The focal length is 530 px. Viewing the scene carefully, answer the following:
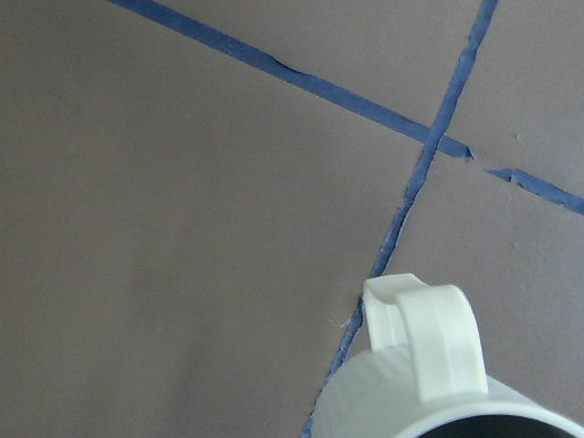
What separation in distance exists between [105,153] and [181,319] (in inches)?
4.21

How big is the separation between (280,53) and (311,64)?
0.020 metres

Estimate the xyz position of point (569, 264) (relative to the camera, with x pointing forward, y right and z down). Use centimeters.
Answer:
(35.6, 18.7, 3.0)

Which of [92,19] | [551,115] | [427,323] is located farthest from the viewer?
[551,115]

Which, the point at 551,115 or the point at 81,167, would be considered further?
the point at 551,115

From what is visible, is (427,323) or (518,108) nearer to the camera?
(427,323)

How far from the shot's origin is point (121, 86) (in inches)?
11.78

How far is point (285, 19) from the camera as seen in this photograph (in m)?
0.309

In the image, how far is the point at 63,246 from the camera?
304 millimetres

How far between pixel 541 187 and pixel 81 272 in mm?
291

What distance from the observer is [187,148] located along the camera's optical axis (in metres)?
0.308

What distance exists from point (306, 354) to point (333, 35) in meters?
0.194

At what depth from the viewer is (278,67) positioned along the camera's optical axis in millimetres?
312

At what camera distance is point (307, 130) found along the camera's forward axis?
31.8 centimetres

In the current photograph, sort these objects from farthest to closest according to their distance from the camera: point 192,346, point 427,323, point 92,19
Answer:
1. point 192,346
2. point 92,19
3. point 427,323

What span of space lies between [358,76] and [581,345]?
0.239 meters

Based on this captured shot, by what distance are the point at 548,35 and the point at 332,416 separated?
286 millimetres

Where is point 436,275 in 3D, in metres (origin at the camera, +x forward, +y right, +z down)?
(0.341, 0.093, 0.036)

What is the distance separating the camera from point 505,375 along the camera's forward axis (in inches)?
14.06

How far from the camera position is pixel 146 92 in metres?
0.302

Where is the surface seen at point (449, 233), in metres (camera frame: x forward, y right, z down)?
(0.340, 0.101, 0.009)

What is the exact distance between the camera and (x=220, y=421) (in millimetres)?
329

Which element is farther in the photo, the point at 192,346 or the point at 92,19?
the point at 192,346
